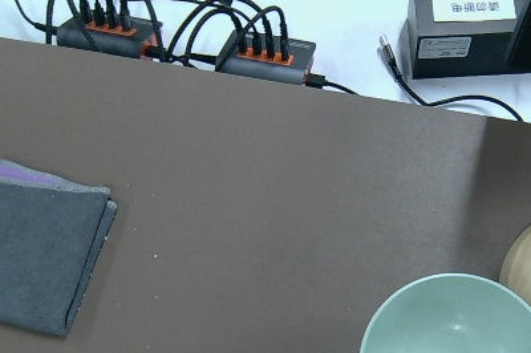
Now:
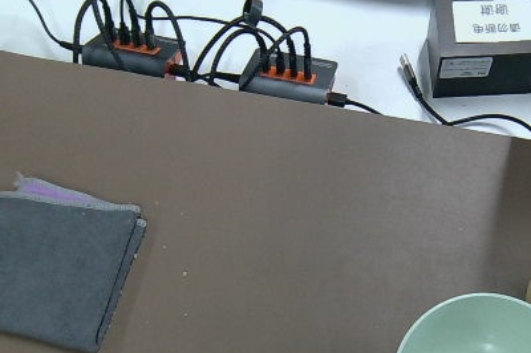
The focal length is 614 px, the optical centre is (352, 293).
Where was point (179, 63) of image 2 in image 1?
[154, 44]
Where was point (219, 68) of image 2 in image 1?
[195, 49]
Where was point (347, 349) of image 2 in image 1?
[318, 331]
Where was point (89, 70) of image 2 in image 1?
[60, 51]
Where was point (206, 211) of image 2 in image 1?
[177, 193]
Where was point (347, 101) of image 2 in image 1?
[325, 82]
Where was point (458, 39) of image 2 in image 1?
[436, 18]
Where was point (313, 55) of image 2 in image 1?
[291, 35]
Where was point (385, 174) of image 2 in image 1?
[359, 155]
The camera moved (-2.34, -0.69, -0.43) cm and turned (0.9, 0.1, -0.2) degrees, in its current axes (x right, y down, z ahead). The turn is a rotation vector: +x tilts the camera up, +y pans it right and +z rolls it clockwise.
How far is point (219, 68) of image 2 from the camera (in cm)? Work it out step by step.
Match in image 1: (195, 49)
Lens distortion: small
Corrected for the turn = (195, 49) rotated by (-0.9, -0.1, 0.2) degrees = (196, 59)
Shift in x = 196 - 219 = -23 px
Pixels from centre = 196 - 352 = -156 px
Depth = (focal length * move right - pixels from centre * move ahead) / shift = (614 * (-2.34) - (-156) * (-0.43)) / (-23) = (-1436.76 - 67.08) / (-23) = -1503.84 / (-23) = 65.4 cm
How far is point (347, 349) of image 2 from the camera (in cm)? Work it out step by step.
Match in image 1: (318, 331)
Lens distortion: small
Corrected for the turn = (318, 331) rotated by (-0.9, -0.1, 0.2) degrees = (317, 341)
Shift in x = 317 - 347 = -30 px
Pixels from centre = 317 - 352 = -35 px
Depth = (focal length * move right - pixels from centre * move ahead) / shift = (614 * (-2.34) - (-35) * (-0.43)) / (-30) = (-1436.76 - 15.05) / (-30) = -1451.81 / (-30) = 48.4 cm
